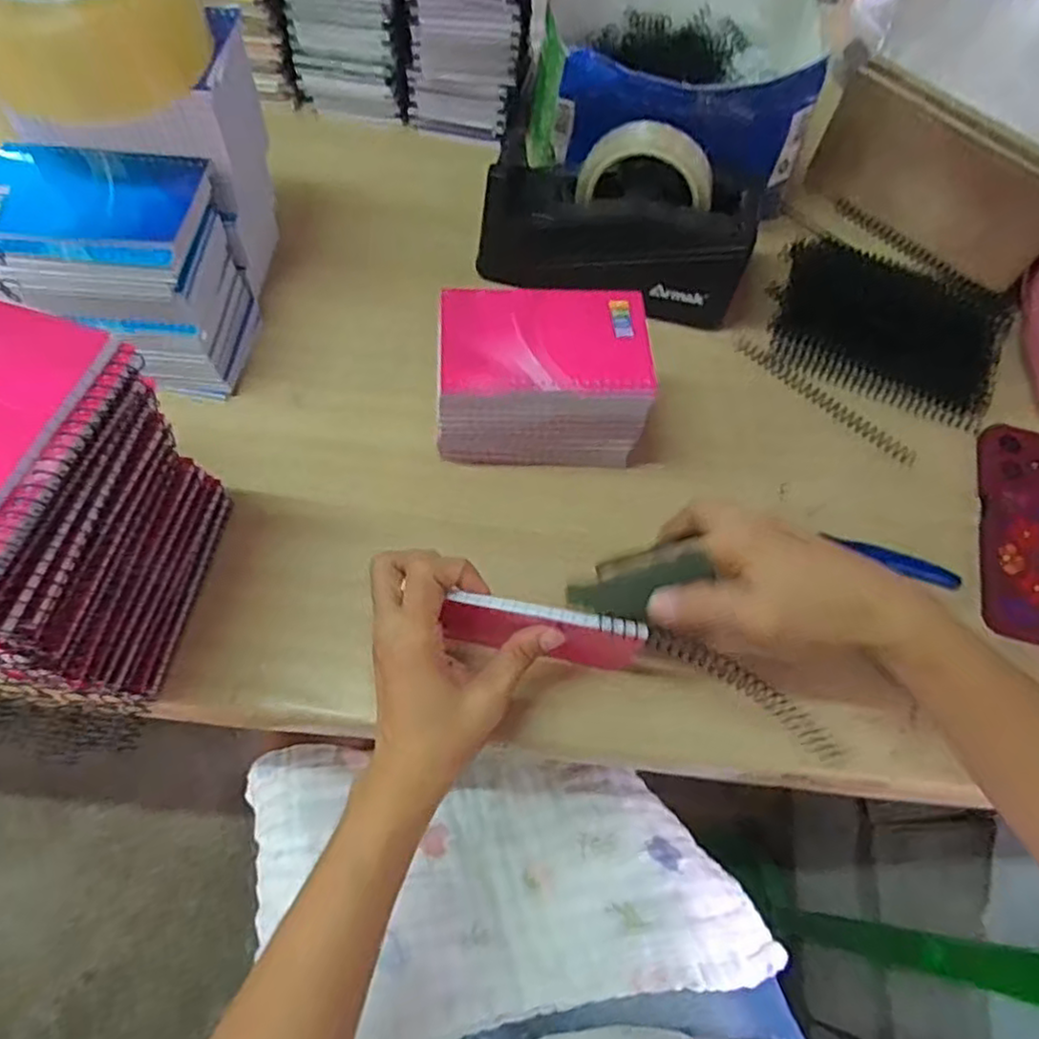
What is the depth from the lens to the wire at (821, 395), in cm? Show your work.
Edge pixels: (739, 337), (913, 464)
Physical size across the line of sight ≈ 16.0 cm
Size in pixels = √((913 − 739)² + (464 − 337)²) = 215 px
Focal length ≈ 690 px
Depth = focal length × physical size ÷ size in pixels = 690 × 16.0 ÷ 215 = 51.3 cm
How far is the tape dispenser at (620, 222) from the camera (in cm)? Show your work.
Edge pixels: (483, 200), (749, 261)
Physical size across the line of sight ≈ 20.1 cm
Size in pixels = √((749 − 483)² + (261 − 200)²) = 273 px
Depth = focal length × physical size ÷ size in pixels = 690 × 20.1 ÷ 273 = 50.8 cm
